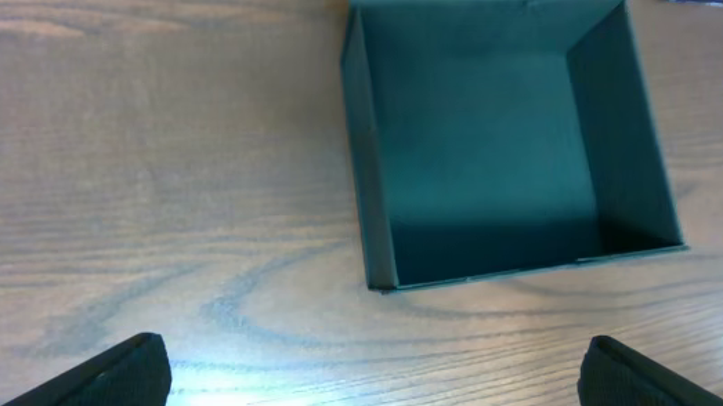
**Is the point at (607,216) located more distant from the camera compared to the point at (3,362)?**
Yes

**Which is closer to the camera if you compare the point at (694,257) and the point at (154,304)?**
The point at (154,304)

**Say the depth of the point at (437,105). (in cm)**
~35.9 centimetres

